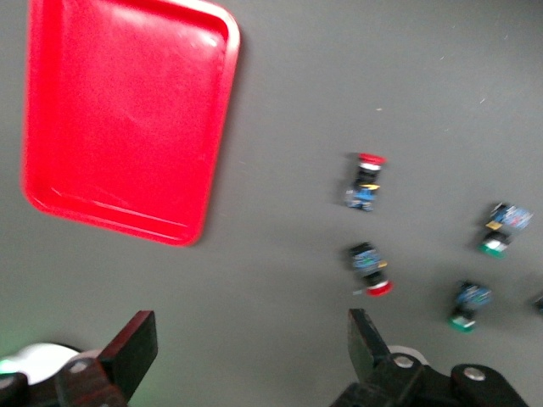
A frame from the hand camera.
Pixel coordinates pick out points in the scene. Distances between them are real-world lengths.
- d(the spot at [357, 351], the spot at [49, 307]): 24.1 inches
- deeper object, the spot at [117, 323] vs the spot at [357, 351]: the spot at [117, 323]
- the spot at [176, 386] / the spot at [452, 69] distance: 27.1 inches
